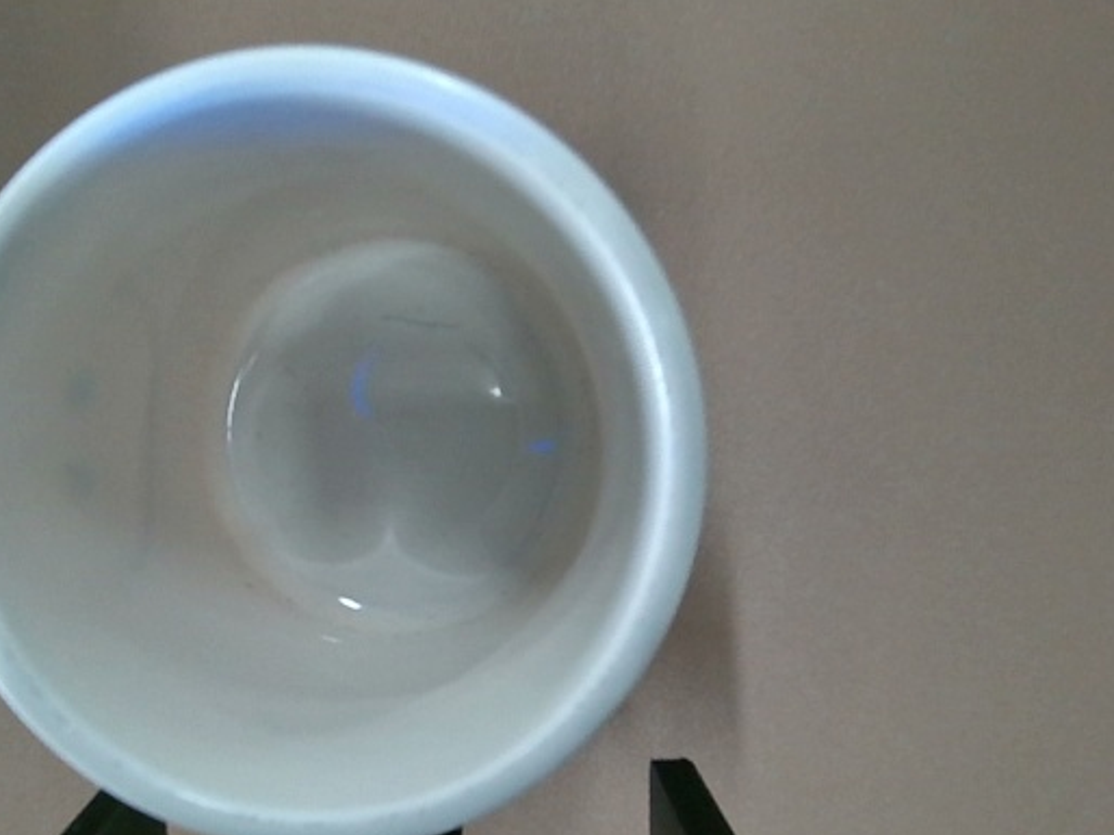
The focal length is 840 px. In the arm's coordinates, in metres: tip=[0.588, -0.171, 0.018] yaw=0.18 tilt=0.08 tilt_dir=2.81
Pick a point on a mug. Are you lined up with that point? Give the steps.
Mug: at (308, 443)
Going straight down, the gripper lands at: (409, 775)
Error right in the image ≈ -0.024 m
Error up in the image ≈ 0.063 m
Image right, in the arm's axes = (cos(yaw), sin(yaw)) = (cos(0.18), sin(0.18)) = (0.984, 0.179)
Image up, in the arm's axes = (-sin(yaw), cos(yaw)) = (-0.179, 0.984)
Move = error right × image right + error up × image up = -0.024 × (0.984, 0.179) + 0.063 × (-0.179, 0.984) = (-0.035, 0.058) m
New position = tip + move = (0.588, -0.171) + (-0.035, 0.058) = (0.553, -0.113) m
Distance to move = √((-0.035)² + 0.058²) = 0.068 m
Lined up (within 0.02 m)? 0.068 ≥ 0.02, so no
